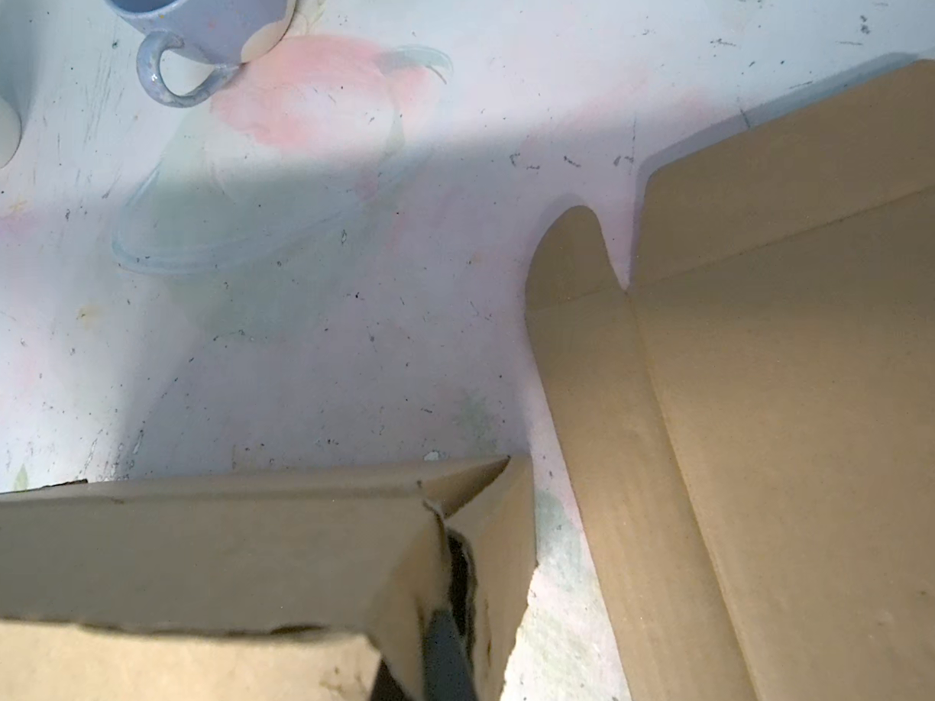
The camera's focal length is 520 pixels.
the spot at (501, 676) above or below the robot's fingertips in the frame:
below
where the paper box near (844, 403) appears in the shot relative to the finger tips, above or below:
above
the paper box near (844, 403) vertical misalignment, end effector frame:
down: 3 centimetres
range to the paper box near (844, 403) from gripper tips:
22 centimetres
